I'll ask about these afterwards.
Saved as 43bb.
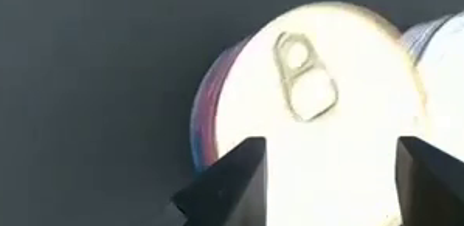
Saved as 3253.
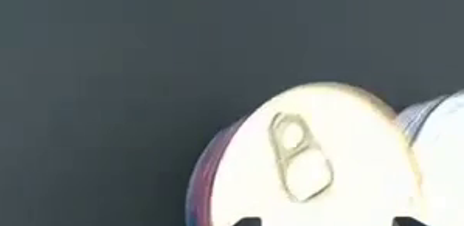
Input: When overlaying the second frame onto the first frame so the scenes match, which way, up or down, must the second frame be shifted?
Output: up
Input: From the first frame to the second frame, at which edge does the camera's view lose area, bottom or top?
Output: bottom
